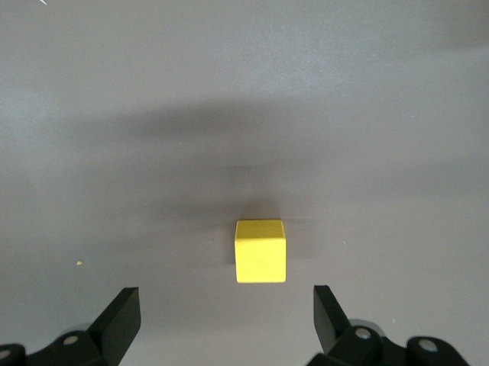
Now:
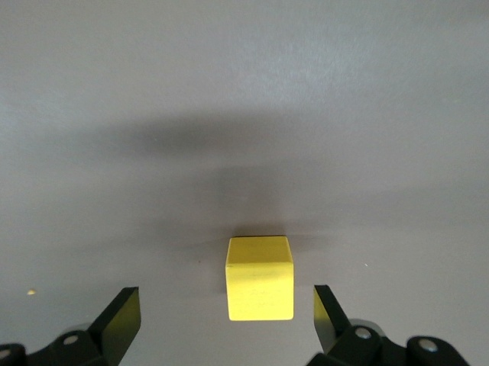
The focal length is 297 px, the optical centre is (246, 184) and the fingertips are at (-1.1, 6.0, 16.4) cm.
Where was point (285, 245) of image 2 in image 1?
[280, 226]
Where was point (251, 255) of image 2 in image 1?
[254, 233]
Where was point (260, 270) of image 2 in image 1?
[261, 244]
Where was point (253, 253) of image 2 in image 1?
[255, 232]
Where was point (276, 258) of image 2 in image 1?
[273, 236]
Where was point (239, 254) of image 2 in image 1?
[244, 233]
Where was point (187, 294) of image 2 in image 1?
[203, 265]
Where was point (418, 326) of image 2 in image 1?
[391, 298]
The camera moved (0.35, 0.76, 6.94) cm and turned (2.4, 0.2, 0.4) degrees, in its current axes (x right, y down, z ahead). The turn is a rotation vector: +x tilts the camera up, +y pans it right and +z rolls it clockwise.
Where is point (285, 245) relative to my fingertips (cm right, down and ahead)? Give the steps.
In image 1: (280, 226)
Lens distortion: small
Corrected for the turn = (280, 226) rotated by (-2.4, -0.2, -0.4) degrees = (280, 239)
Parallax in y = 239 - 245 = -6 px, too small to triangulate
Depth: about 24.5 cm
Right of the camera = (x - centre x) * depth / focal length = (285 - 246) * 24.5 / 297 = 3.2 cm
Down from the camera = (y - centre y) * depth / focal length = (245 - 184) * 24.5 / 297 = 5.0 cm
From the fingertips = (right, down, depth) - fingertips = (3.2, 5.0, 24.5) - (-1.1, 6.0, 16.4) = (4.3, -1.0, 8.1) cm
Would closing now pinch that exact spot? no
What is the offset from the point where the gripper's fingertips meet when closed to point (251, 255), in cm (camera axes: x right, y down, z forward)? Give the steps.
In image 1: (254, 233)
Lens distortion: small
Corrected for the turn = (254, 233) rotated by (-2.4, -0.2, -0.4) degrees = (253, 246)
Parallax in y = 246 - 255 = -9 px, too small to triangulate
Depth: about 23.1 cm
Right of the camera = (x - centre x) * depth / focal length = (251 - 246) * 23.1 / 297 = 0.4 cm
Down from the camera = (y - centre y) * depth / focal length = (255 - 184) * 23.1 / 297 = 5.5 cm
From the fingertips = (right, down, depth) - fingertips = (0.4, 5.5, 23.1) - (-1.1, 6.0, 16.4) = (1.5, -0.5, 6.7) cm
Would closing now pinch that exact spot? no
